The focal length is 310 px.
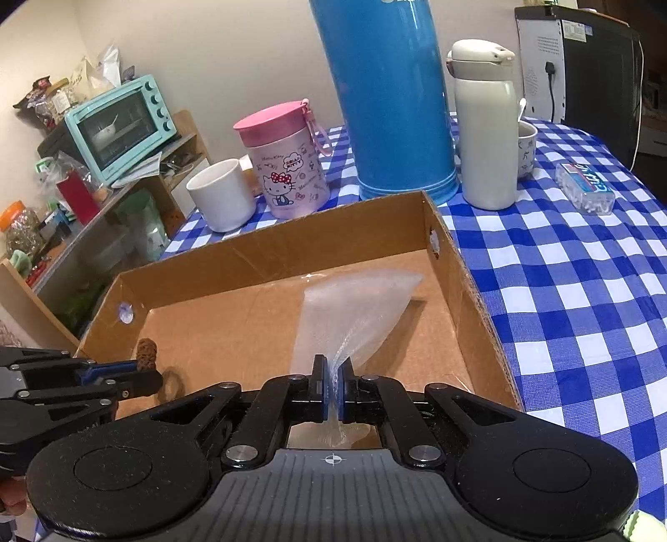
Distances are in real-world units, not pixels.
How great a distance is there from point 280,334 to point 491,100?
0.293 metres

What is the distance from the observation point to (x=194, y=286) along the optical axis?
0.314m

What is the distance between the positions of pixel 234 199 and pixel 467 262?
299mm

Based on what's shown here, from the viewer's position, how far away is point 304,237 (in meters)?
0.276

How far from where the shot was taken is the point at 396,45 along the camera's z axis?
8.78 inches

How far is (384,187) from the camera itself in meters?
0.343

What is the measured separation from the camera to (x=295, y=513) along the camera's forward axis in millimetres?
41

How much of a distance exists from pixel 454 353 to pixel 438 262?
3.11 inches

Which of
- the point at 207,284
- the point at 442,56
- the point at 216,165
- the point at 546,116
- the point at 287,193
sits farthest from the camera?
the point at 442,56

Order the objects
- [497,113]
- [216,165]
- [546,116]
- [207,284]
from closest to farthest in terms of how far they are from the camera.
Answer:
1. [497,113]
2. [207,284]
3. [216,165]
4. [546,116]

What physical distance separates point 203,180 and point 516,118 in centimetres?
40.8

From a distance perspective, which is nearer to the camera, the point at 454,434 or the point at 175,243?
the point at 454,434

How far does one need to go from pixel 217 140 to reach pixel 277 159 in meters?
0.939

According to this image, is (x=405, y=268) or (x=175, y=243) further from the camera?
(x=175, y=243)

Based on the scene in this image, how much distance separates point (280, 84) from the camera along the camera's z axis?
0.900 m

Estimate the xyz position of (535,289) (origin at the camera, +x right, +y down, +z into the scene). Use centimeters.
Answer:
(17.2, 0.1, 22.4)

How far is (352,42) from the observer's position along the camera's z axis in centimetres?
23.2

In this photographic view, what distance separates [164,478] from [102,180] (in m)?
1.010

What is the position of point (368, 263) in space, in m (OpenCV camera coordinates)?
(0.033, -0.023, 0.292)

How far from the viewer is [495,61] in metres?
0.196

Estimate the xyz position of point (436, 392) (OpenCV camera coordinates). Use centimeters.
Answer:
(3.1, 3.1, 8.6)

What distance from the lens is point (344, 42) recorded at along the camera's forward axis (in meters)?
0.236

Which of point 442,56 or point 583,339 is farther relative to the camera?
point 442,56
